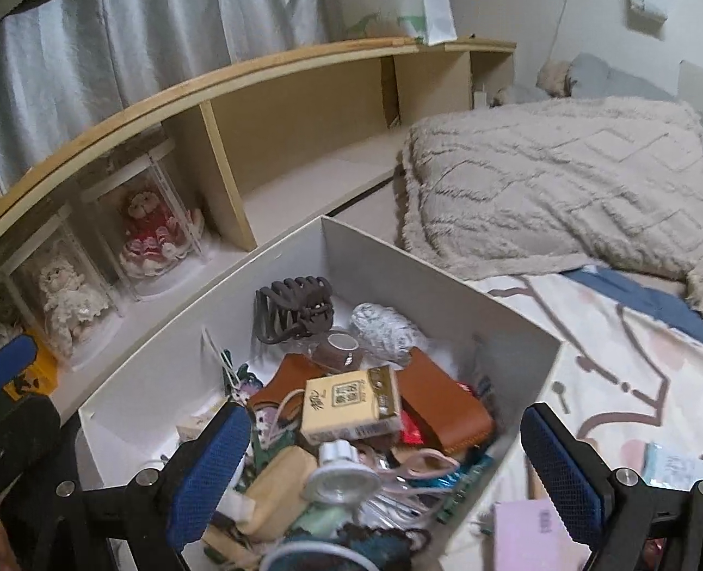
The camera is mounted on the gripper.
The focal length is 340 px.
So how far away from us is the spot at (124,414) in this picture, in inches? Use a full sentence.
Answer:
The distance from the camera to the spot at (124,414) is 9.4 in.
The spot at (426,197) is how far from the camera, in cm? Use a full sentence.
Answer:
The depth of the spot at (426,197) is 48.0 cm.
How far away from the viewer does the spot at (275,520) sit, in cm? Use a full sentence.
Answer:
The spot at (275,520) is at a depth of 19.5 cm.
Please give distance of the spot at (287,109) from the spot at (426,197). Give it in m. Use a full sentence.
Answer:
Measured in 3D, the distance from the spot at (287,109) to the spot at (426,197) is 0.458 m.
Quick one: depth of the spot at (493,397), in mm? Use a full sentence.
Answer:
Measured from the camera, the spot at (493,397) is 236 mm away.
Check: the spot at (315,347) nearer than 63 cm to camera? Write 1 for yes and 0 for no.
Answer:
1
